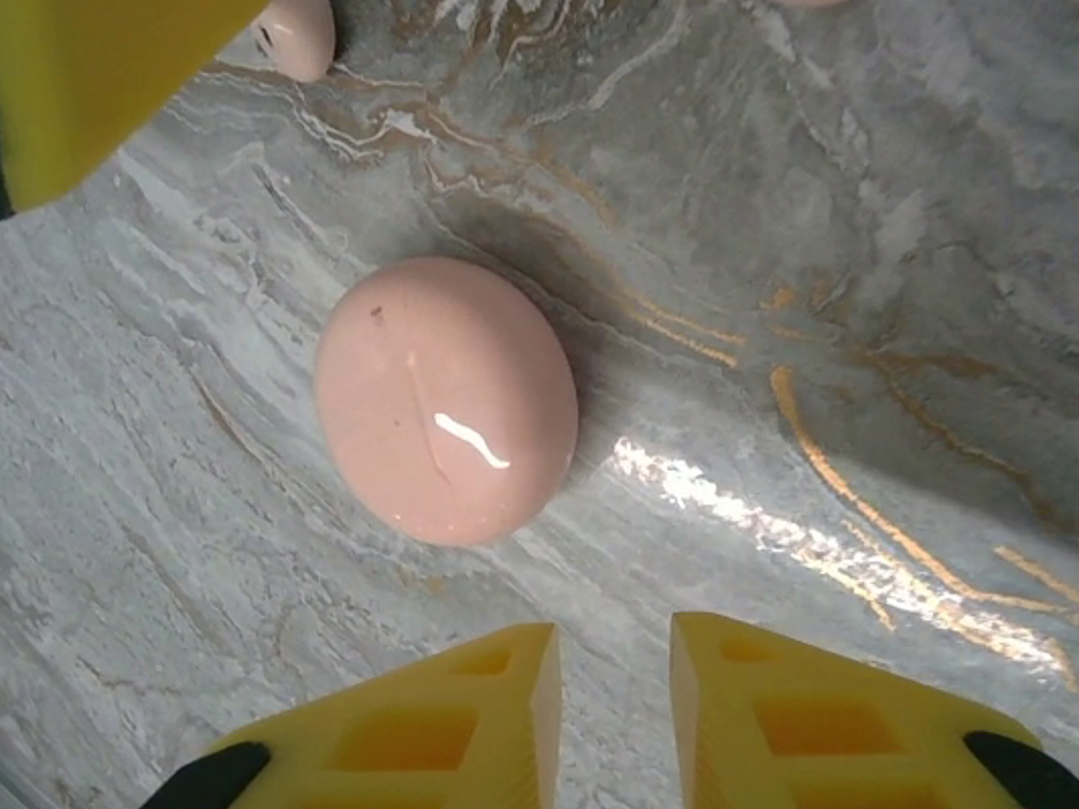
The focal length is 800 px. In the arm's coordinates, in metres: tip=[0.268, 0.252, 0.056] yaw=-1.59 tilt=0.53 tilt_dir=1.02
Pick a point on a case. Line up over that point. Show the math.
Case: at (445, 398)
Spot straight below the gripper: (726, 525)
Offset right in the image ≈ -0.038 m
Offset up in the image ≈ 0.022 m
Image right, in the arm's axes = (cos(yaw), sin(yaw)) = (cos(-1.59), sin(-1.59)) = (-0.019, -1.000)
Image up, in the arm's axes = (-sin(yaw), cos(yaw)) = (1.000, -0.019)
Move = offset right × image right + offset up × image up = -0.038 × (-0.019, -1.000) + 0.022 × (1.000, -0.019) = (0.023, 0.038) m
Goal = tip + move = (0.268, 0.252) + (0.023, 0.038) = (0.291, 0.290) m
Distance to move = √(0.023² + 0.038²) = 0.044 m
Lined up before moving (within 0.02 m)? 0.044 ≥ 0.02, so no
